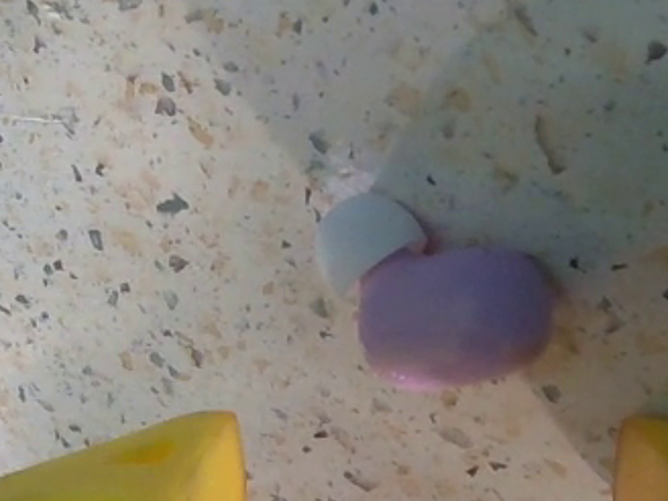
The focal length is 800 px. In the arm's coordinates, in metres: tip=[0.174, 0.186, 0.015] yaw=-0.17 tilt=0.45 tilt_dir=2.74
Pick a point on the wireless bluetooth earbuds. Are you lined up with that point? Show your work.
Wireless bluetooth earbuds: at (457, 316)
Spot straight below the gripper: (457, 412)
Error right in the picture ≈ 0.005 m
Error up in the picture ≈ 0.023 m
Picture right, in the arm's axes = (cos(yaw), sin(yaw)) = (cos(-0.17), sin(-0.17)) = (0.986, -0.169)
Picture up, in the arm's axes = (-sin(yaw), cos(yaw)) = (0.169, 0.986)
Move = error right × picture right + error up × picture up = 0.005 × (0.986, -0.169) + 0.023 × (0.169, 0.986) = (0.009, 0.022) m
Target = tip + move = (0.174, 0.186) + (0.009, 0.022) = (0.183, 0.208) m
Distance to move = √(0.009² + 0.022²) = 0.024 m
Lined up (within 0.02 m)? 0.024 ≥ 0.02, so no
